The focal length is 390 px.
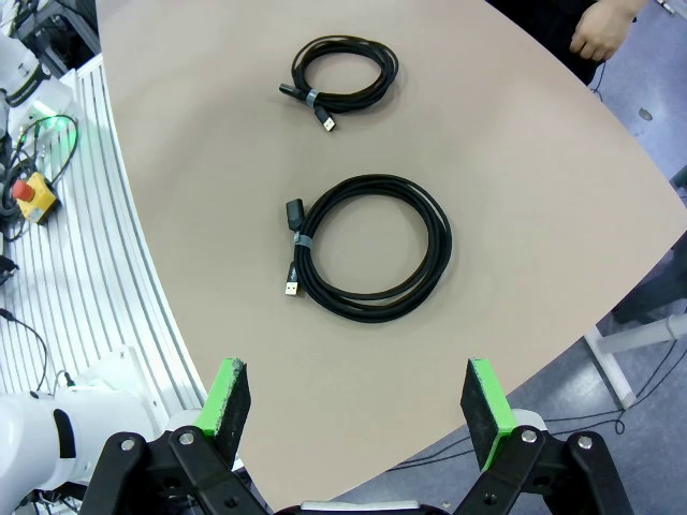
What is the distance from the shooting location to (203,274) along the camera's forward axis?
0.40 m

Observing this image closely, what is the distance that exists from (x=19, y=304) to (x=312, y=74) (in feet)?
2.38

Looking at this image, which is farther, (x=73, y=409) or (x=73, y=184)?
(x=73, y=184)

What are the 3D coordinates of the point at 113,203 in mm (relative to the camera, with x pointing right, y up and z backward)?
(-429, 119, -628)

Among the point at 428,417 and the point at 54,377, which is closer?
the point at 428,417

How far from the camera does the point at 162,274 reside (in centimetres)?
40.7

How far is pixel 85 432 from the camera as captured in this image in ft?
1.20

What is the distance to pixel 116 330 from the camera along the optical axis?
0.55 m

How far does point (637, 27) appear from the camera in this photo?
153.5cm

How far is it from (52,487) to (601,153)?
0.77 meters

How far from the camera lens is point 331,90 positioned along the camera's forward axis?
45.4cm

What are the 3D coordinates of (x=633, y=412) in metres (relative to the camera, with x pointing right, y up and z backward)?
(1.022, -0.512, -1.026)

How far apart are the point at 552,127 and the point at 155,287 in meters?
0.61

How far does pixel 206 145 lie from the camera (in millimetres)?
452

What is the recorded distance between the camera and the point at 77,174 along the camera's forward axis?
669 millimetres

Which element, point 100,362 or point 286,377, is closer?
point 286,377

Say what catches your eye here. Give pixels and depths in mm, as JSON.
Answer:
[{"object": "larger coil", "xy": [370, 250], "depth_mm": 387}, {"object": "smaller coil", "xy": [342, 72], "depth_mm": 461}]

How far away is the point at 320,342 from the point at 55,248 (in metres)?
0.62
